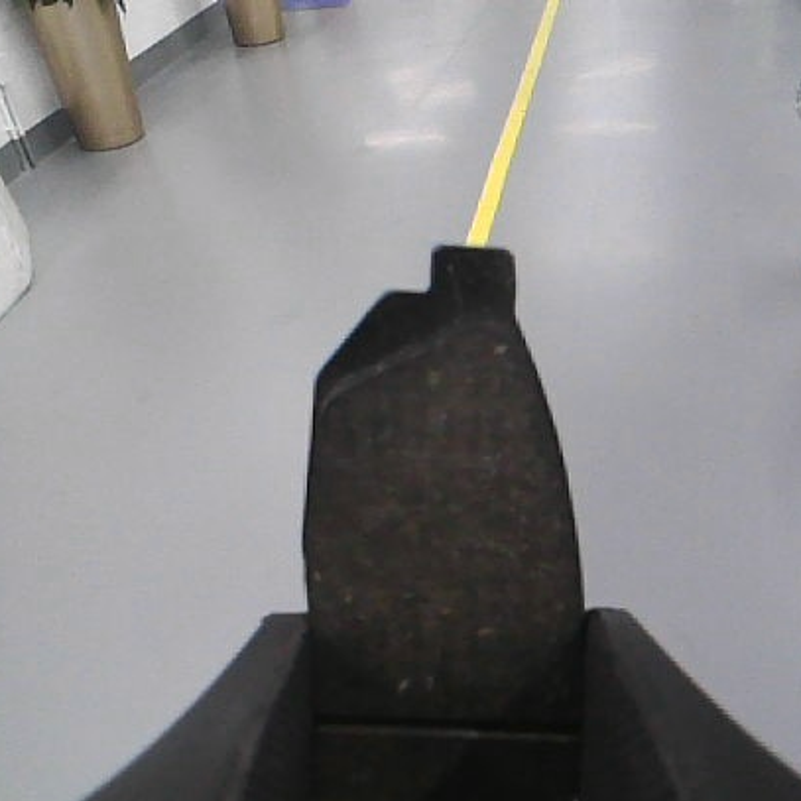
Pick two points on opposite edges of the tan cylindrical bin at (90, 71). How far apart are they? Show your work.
True size ≈ 26.0 cm
Endpoints: (54, 80), (129, 63)
Apparent size = √((129 − 54)² + (80 − 63)²) = 77 px
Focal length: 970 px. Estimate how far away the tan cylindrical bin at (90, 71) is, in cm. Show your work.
Distance from the camera = focal length × true size / apparent size = 970 × 26.0 / 77 = 327.5 cm
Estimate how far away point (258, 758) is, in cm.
9.6
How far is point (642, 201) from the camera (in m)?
2.661
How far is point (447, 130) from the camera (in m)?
3.284
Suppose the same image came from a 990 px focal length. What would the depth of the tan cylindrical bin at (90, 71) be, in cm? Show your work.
Distance from the camera = focal length × true size / apparent size = 990 × 26.0 / 77 = 334.3 cm
